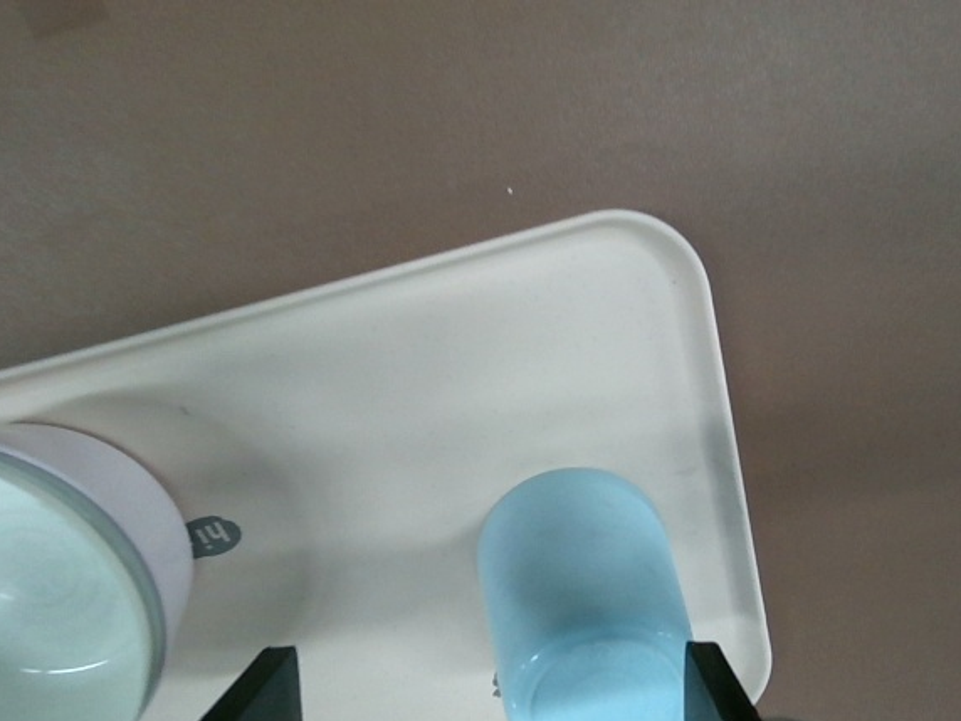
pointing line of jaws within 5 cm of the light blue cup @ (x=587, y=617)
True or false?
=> True
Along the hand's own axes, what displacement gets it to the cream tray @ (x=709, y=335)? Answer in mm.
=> 73 mm right, 83 mm up, 80 mm forward
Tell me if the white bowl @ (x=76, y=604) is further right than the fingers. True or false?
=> False
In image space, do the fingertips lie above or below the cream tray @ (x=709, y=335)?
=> Below
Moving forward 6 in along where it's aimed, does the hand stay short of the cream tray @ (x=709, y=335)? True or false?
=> False
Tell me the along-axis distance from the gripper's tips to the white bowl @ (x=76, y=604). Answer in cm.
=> 6.5 cm
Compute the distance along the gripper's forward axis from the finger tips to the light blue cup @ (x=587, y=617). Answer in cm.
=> 1.0 cm
